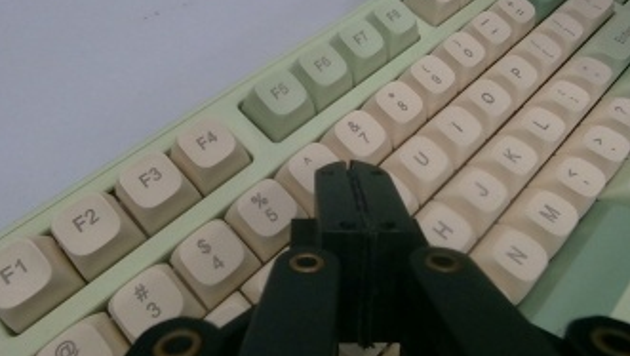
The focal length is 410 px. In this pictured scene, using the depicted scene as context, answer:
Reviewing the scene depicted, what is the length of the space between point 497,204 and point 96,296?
114mm

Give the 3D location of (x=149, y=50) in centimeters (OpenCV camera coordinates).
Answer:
(-7.8, -6.0, 19.0)

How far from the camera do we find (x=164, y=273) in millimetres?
102

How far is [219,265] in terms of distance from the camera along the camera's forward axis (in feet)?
0.345

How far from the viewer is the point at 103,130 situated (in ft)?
0.543

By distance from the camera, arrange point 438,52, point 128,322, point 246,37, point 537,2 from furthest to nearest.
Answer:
point 246,37 → point 537,2 → point 438,52 → point 128,322

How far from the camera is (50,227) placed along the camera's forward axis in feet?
0.351

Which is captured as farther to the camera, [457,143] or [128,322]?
[457,143]

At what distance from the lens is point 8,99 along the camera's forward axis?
0.559ft

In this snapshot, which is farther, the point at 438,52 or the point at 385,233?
the point at 438,52

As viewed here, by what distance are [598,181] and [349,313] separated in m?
0.102

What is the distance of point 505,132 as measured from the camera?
5.54 inches

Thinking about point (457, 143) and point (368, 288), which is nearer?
point (368, 288)

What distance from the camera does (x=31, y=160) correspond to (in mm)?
156

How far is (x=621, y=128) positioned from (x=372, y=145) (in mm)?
89

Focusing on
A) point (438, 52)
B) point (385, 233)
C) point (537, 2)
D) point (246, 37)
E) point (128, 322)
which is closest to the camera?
point (385, 233)

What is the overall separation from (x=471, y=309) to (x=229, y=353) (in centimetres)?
3.5

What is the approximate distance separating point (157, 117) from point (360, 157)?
3.67 inches

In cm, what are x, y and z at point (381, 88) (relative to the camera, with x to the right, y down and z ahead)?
(2.2, -3.0, 13.8)

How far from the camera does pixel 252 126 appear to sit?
0.441ft

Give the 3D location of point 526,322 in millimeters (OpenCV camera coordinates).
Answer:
(29, 20, 57)

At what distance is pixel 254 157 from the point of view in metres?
0.130

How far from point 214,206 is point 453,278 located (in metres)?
0.074
